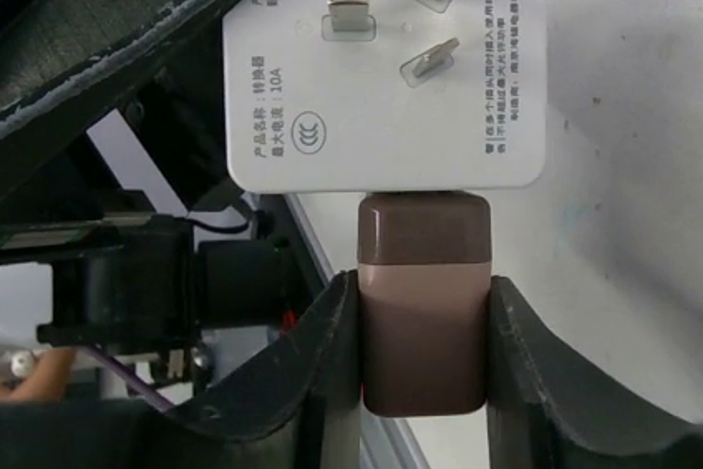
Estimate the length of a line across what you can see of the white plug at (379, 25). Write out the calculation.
True span ≈ 5.7 cm
Edge pixels: (224, 27), (544, 23)
Apparent span = √((544 − 224)² + (27 − 23)²) = 320 px
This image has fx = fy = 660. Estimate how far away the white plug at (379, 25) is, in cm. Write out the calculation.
Depth = focal length × true span ÷ apparent span = 660 × 5.7 ÷ 320 = 11.8 cm
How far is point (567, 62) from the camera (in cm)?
21.0
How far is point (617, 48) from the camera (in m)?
0.19
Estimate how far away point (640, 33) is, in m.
0.18
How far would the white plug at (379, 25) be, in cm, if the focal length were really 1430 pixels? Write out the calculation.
Depth = focal length × true span ÷ apparent span = 1430 × 5.7 ÷ 320 = 25.5 cm
